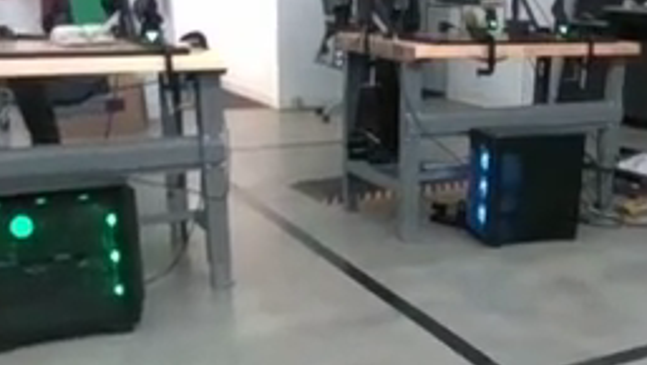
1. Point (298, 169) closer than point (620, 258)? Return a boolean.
false
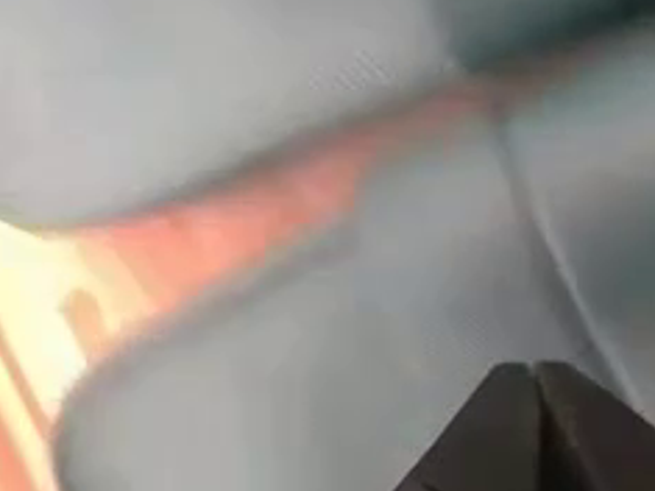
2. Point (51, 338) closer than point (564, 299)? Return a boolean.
false
